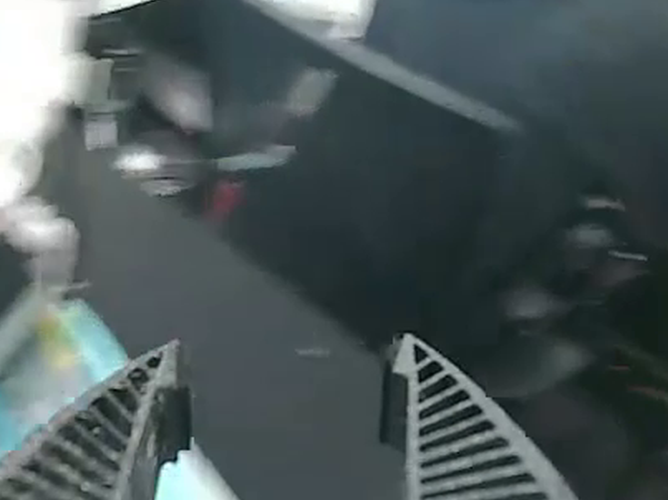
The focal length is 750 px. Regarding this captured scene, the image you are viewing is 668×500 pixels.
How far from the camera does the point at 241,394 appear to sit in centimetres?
45.8

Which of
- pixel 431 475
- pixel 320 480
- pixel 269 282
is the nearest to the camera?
pixel 431 475

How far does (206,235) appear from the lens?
2.011 feet

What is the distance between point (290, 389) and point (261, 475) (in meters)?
0.08

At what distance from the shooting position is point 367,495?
1.410 ft

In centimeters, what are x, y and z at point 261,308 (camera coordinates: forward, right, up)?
(55.1, -5.4, -4.3)

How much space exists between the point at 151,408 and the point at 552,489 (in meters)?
0.06

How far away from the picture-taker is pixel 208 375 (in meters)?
0.46

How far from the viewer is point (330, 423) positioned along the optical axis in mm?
472

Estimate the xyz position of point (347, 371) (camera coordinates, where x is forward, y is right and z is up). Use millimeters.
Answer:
(525, 9, -84)

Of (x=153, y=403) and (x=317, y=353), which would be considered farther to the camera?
(x=317, y=353)

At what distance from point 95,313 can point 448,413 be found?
1.297 ft

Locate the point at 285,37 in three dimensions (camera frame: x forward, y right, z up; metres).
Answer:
(0.753, -0.048, 0.215)

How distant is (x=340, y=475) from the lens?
0.43 meters

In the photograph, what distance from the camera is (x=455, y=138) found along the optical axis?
0.69 m

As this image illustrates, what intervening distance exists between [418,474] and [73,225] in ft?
1.62

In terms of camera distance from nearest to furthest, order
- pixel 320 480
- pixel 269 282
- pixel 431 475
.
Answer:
pixel 431 475 < pixel 320 480 < pixel 269 282

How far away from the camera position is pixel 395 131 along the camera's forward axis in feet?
2.35

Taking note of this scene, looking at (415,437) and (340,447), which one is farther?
(340,447)

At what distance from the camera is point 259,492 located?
1.301 ft

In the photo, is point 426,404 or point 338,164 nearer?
point 426,404

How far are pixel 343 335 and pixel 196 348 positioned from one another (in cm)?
12.9
